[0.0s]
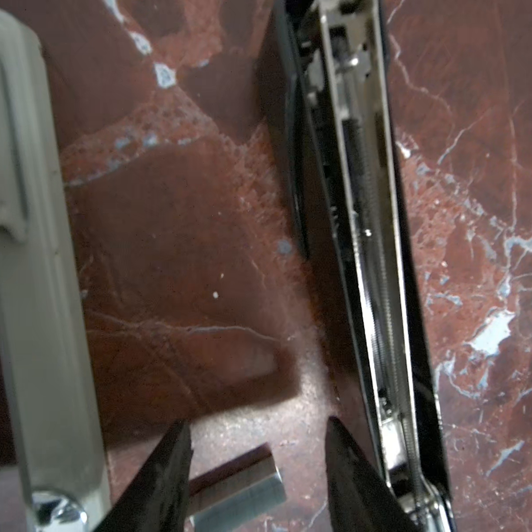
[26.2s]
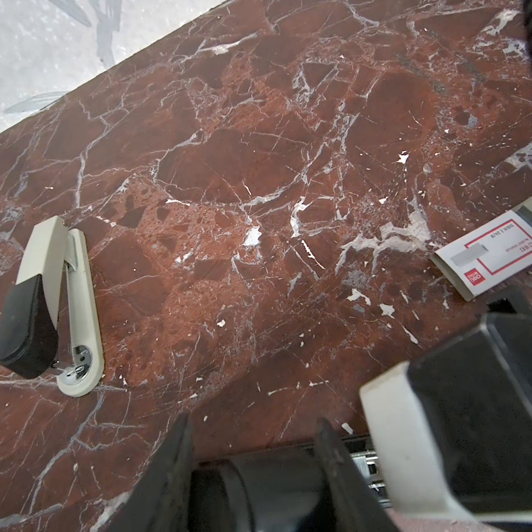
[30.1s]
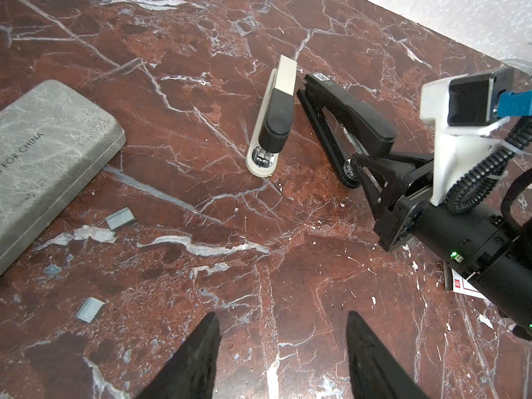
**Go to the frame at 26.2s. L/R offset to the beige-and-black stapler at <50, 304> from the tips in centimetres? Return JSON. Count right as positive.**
{"right_cm": -14.9}

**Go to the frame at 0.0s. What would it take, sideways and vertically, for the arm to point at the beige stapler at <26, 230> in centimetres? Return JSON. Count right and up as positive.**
{"right_cm": -5.9, "up_cm": 6.0}

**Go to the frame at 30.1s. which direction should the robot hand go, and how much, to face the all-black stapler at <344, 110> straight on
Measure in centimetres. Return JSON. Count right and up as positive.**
{"right_cm": 7.5, "up_cm": 5.3}

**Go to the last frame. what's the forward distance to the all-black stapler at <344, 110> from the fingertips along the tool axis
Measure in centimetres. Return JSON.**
{"estimate_cm": 21.0}

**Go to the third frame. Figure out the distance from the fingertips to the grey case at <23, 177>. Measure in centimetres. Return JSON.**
{"estimate_cm": 21.7}

